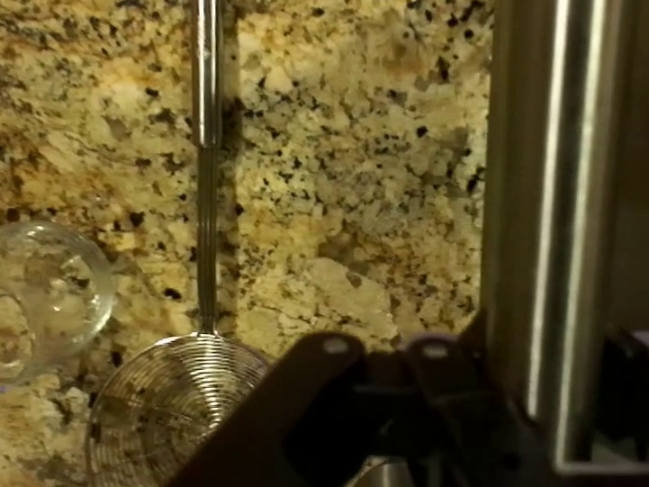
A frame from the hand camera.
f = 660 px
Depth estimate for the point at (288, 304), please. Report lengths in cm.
45.0
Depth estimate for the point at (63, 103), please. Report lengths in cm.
43.4
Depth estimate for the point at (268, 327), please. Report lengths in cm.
45.5
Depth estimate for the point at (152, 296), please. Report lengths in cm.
45.9
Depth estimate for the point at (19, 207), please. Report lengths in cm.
45.4
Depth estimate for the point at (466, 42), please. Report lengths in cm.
39.6
